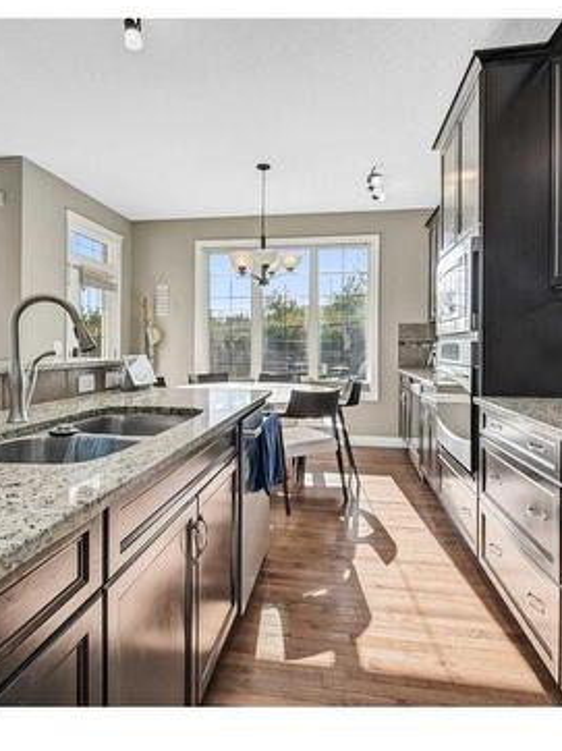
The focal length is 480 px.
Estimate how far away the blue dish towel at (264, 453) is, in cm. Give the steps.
Endpoints: (265, 413), (267, 494)
True size ≈ 35.4 cm
Size in the image = √((267 - 265)² + (494 - 413)²) = 81 px
Depth = focal length × true size / size in the image = 480 × 35.4 / 81 = 209.8 cm
